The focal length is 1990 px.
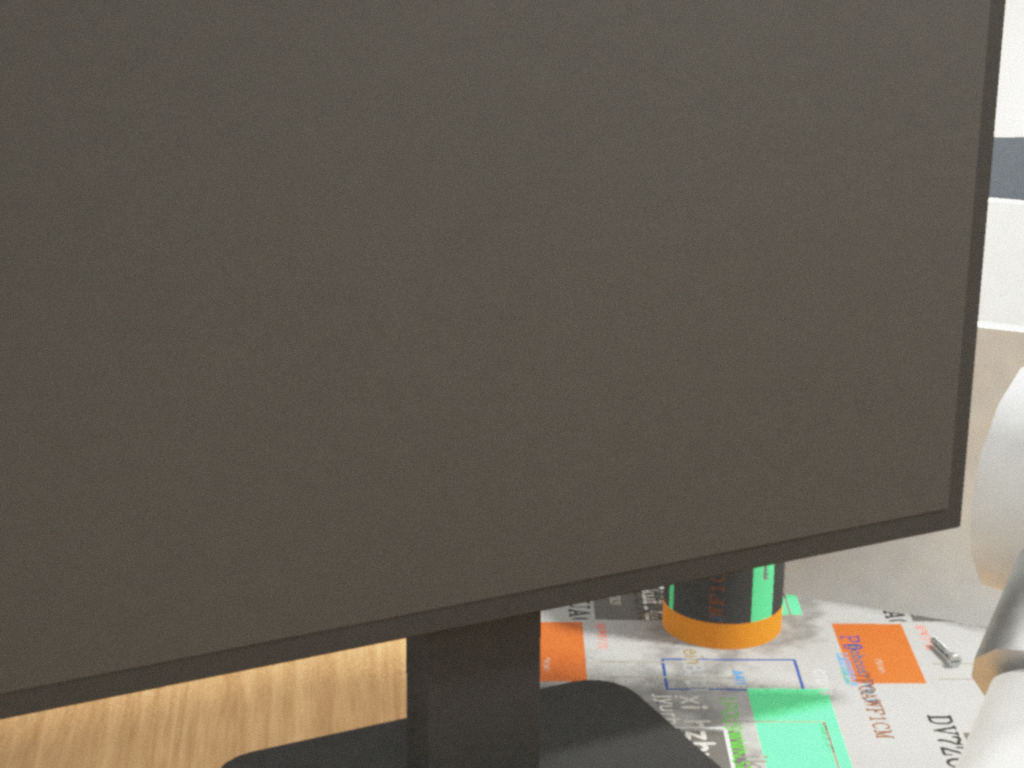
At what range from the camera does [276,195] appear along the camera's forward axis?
76.2cm

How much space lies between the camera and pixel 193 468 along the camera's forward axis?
0.781 metres

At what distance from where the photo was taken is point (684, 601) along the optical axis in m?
1.062

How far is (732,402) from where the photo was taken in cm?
88.6

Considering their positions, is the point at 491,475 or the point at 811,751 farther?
the point at 811,751

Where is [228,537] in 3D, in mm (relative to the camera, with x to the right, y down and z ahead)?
(-114, 62, 796)

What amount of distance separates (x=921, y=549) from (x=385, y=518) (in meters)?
0.385

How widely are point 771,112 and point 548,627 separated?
35.4 cm

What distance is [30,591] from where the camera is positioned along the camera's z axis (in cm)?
76.6

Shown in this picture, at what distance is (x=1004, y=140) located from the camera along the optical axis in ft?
19.153

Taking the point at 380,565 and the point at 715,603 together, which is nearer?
the point at 380,565

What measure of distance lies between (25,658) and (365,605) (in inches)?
5.60

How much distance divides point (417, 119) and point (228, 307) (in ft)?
0.342

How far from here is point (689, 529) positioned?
2.940ft

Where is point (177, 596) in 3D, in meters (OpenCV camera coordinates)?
(-0.134, 0.085, 0.794)

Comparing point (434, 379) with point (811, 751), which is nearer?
point (434, 379)

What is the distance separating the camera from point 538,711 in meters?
0.902

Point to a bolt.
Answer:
[950, 656]
